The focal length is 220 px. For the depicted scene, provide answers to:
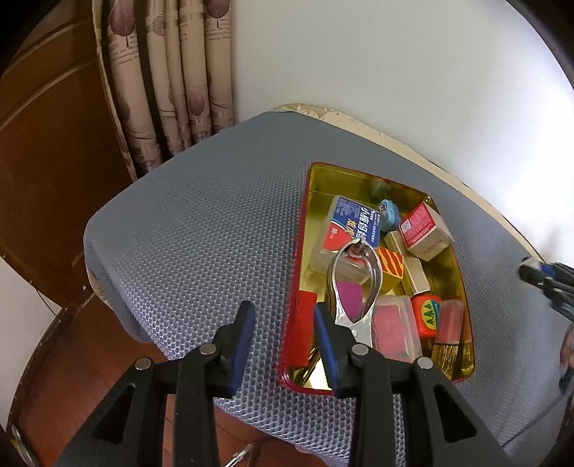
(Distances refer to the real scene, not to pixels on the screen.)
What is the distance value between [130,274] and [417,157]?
576 millimetres

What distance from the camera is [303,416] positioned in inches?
5.67

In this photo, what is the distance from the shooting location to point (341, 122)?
461 mm

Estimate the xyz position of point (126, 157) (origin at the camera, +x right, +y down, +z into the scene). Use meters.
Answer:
(-0.457, -0.263, 0.484)

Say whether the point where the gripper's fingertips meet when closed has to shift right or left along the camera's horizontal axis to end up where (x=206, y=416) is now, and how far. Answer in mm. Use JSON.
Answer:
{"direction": "left", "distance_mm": 21}

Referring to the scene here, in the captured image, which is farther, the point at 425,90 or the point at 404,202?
the point at 425,90

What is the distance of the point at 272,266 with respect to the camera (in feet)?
0.730

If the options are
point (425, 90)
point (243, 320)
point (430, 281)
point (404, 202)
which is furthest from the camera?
point (425, 90)

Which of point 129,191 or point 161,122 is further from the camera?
point 161,122

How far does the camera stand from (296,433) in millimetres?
136

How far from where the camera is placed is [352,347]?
7.8 centimetres

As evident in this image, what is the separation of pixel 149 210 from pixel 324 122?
0.432 metres

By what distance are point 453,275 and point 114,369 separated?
1.063 m

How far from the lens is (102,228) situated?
23.3cm

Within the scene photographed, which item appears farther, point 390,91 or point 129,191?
point 390,91

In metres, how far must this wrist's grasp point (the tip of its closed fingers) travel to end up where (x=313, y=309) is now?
0.042

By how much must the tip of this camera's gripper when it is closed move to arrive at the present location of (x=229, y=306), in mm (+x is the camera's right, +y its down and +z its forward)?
(-49, 19, 65)

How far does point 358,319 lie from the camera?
0.155 metres

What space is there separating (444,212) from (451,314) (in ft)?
0.768

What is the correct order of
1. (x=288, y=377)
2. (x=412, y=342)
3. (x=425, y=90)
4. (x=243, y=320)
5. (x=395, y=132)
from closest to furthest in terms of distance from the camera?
(x=243, y=320) < (x=288, y=377) < (x=412, y=342) < (x=425, y=90) < (x=395, y=132)

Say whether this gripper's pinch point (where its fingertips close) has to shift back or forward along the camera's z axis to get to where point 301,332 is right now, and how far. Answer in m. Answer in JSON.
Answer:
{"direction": "forward", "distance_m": 0.022}

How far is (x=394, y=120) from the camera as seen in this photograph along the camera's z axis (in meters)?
0.425

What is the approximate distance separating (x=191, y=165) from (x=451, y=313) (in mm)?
399

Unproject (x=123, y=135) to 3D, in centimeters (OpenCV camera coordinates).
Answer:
(-41.6, -29.3, 40.6)

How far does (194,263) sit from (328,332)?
6.70 inches

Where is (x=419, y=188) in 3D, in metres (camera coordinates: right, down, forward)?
(0.252, -0.110, 0.342)

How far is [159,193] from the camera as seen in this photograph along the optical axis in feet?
0.900
